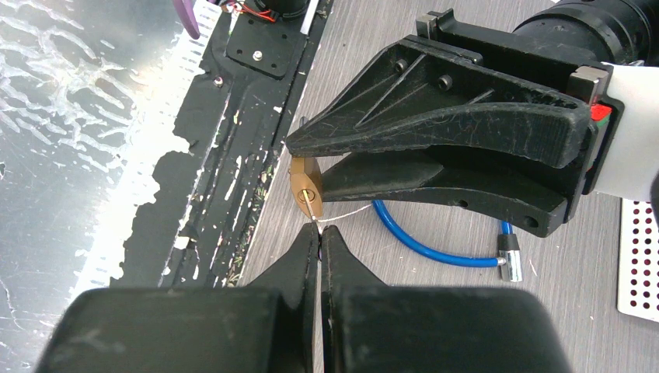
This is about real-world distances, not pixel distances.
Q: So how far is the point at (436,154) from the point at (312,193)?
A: 7 cm
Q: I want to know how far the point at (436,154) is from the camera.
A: 18 cm
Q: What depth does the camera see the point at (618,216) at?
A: 52 cm
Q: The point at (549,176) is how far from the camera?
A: 14 cm
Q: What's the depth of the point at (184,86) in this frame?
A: 36 cm
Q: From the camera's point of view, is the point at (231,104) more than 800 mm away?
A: no
